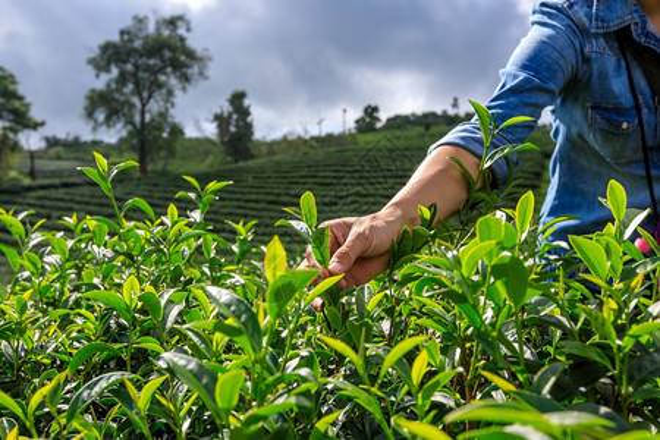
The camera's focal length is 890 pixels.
Question: Camera distance of the green leaf at (500,414)?
A. 105 centimetres
B. 70 centimetres
Answer: B

Question: Checking: how far is the tea leaf at (194,379) from the surface at (509,272)?
A. 257 centimetres
B. 62 centimetres
C. 30 centimetres
D. 126 centimetres
Answer: C

Question: Could you estimate how much farther the surface at (18,376) is from the camera than the tea leaf at (194,379)?
A. 21 centimetres
B. 37 centimetres
C. 12 centimetres
Answer: B

Question: Along the viewing direction, how far away is the tea plant stem at (521,348)?
A. 85 centimetres
B. 145 centimetres
Answer: A

Question: Please compare the shirt cuff and the surface at (647,101) and say which is nearer to the camera.
A. the surface at (647,101)
B. the shirt cuff
Answer: B

Question: is the surface at (489,333) further away than 65 centimetres from cam
A. Yes
B. No
Answer: A

Question: Find the depth of the surface at (509,272).
A. 41 centimetres
B. 162 centimetres
C. 322 centimetres
D. 82 centimetres
Answer: D

